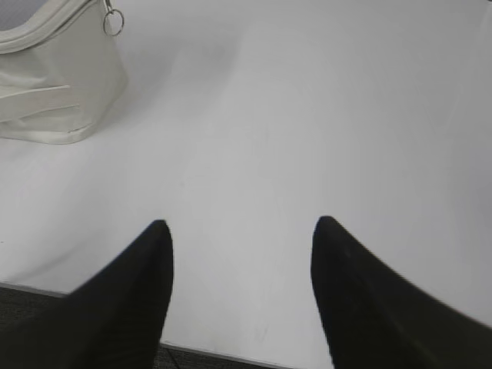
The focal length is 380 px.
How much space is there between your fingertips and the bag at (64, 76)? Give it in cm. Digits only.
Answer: 31.7
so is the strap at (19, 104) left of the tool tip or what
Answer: yes
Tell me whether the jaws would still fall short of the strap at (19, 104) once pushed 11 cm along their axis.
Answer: yes
